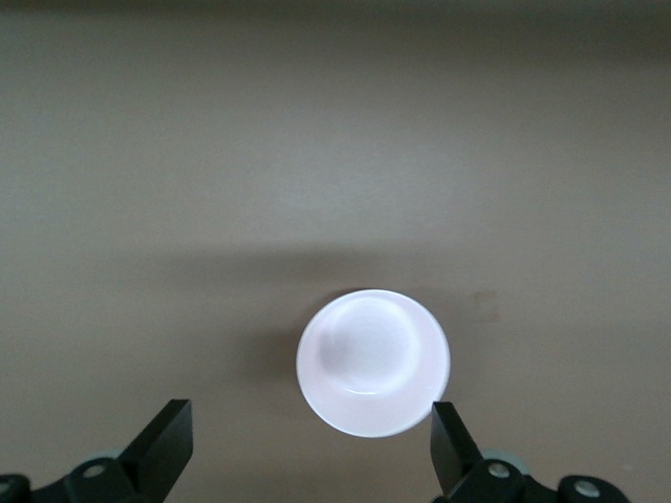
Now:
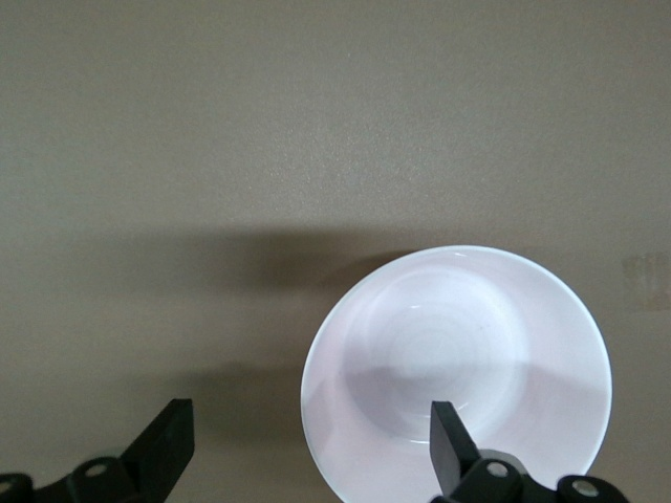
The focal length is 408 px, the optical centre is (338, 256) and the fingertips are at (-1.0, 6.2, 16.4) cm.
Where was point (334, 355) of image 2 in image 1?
[315, 342]
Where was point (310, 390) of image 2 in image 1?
[302, 361]
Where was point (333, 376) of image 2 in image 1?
[313, 352]
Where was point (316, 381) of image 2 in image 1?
[305, 357]
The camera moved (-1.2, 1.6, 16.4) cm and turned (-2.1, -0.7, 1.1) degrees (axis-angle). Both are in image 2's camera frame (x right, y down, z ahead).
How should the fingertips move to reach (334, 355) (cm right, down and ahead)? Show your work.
Same point in image 1: (315, 342)
Lens distortion: small
Corrected for the turn = (315, 342) rotated by (2.1, 0.7, -1.1) degrees = (322, 327)
Disparity in y = 327 − 355 = -28 px
Pixels from centre = 327 − 256 = 71 px
Depth = (focal length × move down − pixels from centre × move ahead) / disparity = (408 × 1.6 − 71 × 16.4) / (-28) = (652.8 − 1164.4) / (-28) = -511.6 / (-28) = 18.3 cm
Right of the camera = (x − centre x) × depth / focal length = (334 − 338) × 18.3 / 408 = -0.2 cm
Down from the camera = (y − centre y) × depth / focal length = (355 − 256) × 18.3 / 408 = 4.4 cm
Offset = (right, down, depth) − fingertips = (-0.2, 4.4, 18.3) − (-1.0, 6.2, 16.4) = (0.8, -1.8, 1.9) cm
Between the fingers? no
